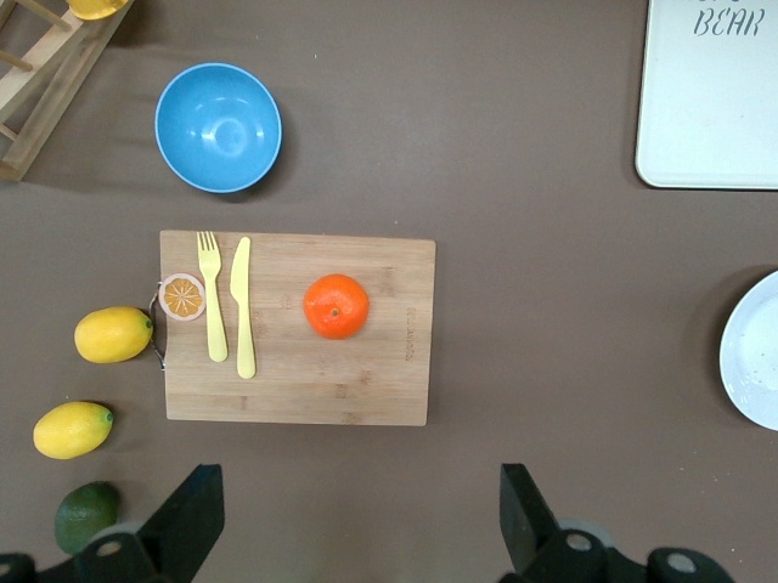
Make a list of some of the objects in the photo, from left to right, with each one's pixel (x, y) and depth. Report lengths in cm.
wooden rack: [52, 71]; 52.0 cm
yellow lemon: [71, 430]; 54.8 cm
green avocado: [91, 508]; 57.1 cm
yellow lemon: [119, 333]; 53.6 cm
orange slice: [181, 296]; 56.5 cm
yellow fork: [209, 258]; 55.9 cm
blue bowl: [219, 129]; 54.5 cm
yellow knife: [241, 266]; 56.4 cm
orange tangerine: [336, 306]; 52.2 cm
wooden cutting board: [378, 375]; 59.5 cm
white rectangular tray: [709, 108]; 57.4 cm
white plate: [749, 345]; 60.6 cm

